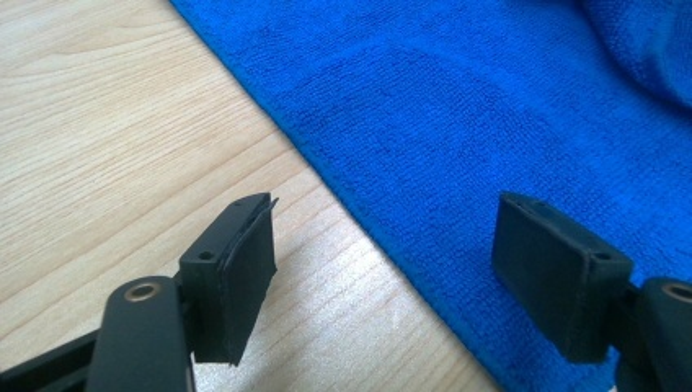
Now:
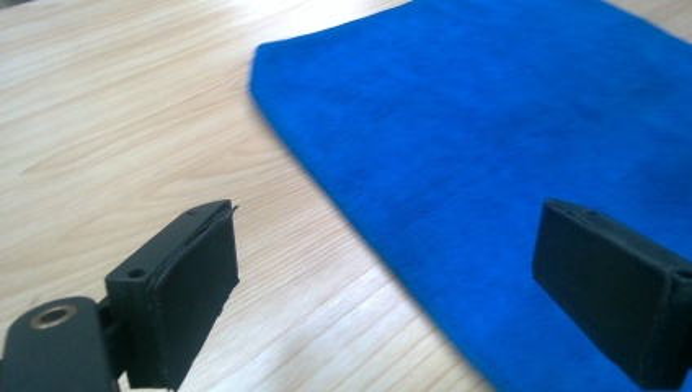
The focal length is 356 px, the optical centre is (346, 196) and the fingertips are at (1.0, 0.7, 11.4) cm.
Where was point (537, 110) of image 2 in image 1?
out of view
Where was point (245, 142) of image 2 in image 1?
[135, 15]
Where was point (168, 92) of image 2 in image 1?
out of view
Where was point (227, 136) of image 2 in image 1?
[114, 10]
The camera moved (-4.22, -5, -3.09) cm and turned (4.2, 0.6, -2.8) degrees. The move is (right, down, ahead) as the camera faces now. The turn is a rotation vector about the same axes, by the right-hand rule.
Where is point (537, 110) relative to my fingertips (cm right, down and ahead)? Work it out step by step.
In image 1: out of view, so can't triangulate
Estimated depth ≈ 22.8 cm
Right of the camera ≈ 12.4 cm
Down from the camera ≈ -5.6 cm
From the fingertips = (right, down, depth) - fingertips = (12.4, -5.6, 22.8) - (1.0, 0.7, 11.4) = (11.4, -6.3, 11.4) cm
Between the fingers? no
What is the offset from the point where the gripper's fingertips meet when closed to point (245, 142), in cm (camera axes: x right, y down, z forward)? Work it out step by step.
In image 1: (135, 15)
Lens distortion: small
Corrected for the turn = (135, 15) rotated by (-4.2, -0.6, 2.8) degrees = (146, 36)
Shift in y = 36 - 142 = -106 px
Pixels from centre = 36 - 196 = -160 px
Depth = (focal length · move down - pixels from centre · move ahead) / shift = (356 · (-5) - (-160) · (-3.09)) / (-106) = (-1780 - 494.4) / (-106) = -2274.4 / (-106) = 21.5 cm
Right of the camera = (x - centre x) · depth / focal length = (245 - 346) · 21.5 / 356 = -6.1 cm
Down from the camera = (y - centre y) · depth / focal length = (142 - 196) · 21.5 / 356 = -3.3 cm
From the fingertips = (right, down, depth) - fingertips = (-6.1, -3.3, 21.5) - (1.0, 0.7, 11.4) = (-7.1, -4.0, 10.1) cm
Between the fingers? no
